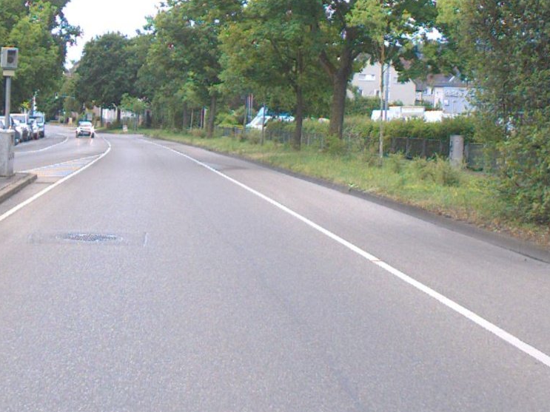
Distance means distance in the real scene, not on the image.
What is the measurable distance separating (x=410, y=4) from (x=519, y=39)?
958 inches

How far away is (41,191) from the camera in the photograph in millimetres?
23213

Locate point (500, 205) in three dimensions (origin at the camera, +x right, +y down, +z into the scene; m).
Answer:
(3.26, -0.02, 17.70)

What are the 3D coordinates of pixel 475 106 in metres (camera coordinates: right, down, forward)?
(3.05, -1.45, 18.48)

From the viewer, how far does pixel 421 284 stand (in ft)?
38.0

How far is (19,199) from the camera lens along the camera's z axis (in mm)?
20993

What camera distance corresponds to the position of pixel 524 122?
16830 millimetres

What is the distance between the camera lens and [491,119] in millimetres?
18619

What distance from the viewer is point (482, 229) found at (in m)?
16.9

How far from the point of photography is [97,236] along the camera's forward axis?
15103mm

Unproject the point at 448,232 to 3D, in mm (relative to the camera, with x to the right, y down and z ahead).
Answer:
(2422, 345, 17009)

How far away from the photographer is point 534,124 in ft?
62.0

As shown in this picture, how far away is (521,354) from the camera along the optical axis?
827 cm

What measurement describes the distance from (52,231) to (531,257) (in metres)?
5.94
